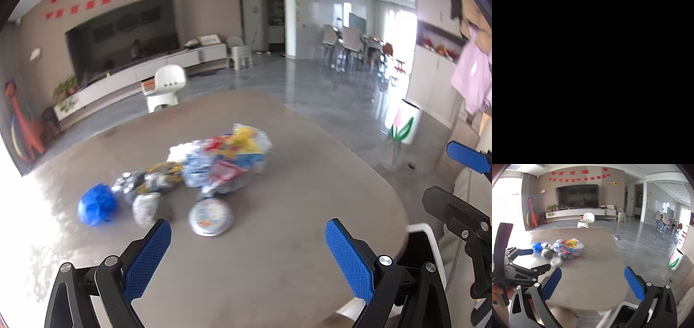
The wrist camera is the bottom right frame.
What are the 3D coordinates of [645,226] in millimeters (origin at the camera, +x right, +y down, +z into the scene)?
(2207, -868, 2599)

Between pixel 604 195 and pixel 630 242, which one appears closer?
pixel 630 242

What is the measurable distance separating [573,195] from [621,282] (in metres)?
2.95

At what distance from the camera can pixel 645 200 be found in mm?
2488

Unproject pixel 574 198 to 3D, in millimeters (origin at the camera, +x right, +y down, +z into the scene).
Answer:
(-653, -1738, 2347)

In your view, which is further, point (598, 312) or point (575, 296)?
point (575, 296)

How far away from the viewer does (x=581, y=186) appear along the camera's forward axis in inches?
83.17

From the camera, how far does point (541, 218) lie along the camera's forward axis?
100.63 inches

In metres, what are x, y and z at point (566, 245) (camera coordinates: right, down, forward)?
(-0.104, -0.006, 0.304)

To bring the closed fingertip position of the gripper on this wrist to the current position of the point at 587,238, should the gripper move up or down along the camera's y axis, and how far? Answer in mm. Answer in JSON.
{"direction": "up", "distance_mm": 98}

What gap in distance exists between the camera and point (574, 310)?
0.526 feet

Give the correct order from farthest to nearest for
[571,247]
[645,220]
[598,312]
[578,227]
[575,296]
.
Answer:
[645,220]
[578,227]
[571,247]
[575,296]
[598,312]

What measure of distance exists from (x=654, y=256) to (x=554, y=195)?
353.6 cm

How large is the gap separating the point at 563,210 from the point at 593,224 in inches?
66.01

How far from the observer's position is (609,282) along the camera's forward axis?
0.25m

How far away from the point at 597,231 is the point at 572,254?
39.2 centimetres

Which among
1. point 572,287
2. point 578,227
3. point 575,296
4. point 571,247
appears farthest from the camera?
point 578,227

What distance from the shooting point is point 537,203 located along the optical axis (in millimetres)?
2255

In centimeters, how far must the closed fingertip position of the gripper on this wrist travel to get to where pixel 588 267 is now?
18.8

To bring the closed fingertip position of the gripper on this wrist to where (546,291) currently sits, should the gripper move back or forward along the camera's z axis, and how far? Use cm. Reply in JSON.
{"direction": "back", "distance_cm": 6.9}

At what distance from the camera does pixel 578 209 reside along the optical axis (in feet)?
8.13

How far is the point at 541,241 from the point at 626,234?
1.73 metres

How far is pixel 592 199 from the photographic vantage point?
7.860 ft

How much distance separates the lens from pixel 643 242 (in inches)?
54.17

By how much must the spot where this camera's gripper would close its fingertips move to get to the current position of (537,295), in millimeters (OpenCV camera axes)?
(-51, 7, -83)

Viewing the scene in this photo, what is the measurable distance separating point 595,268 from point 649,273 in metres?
0.82

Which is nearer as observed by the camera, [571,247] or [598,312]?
[598,312]
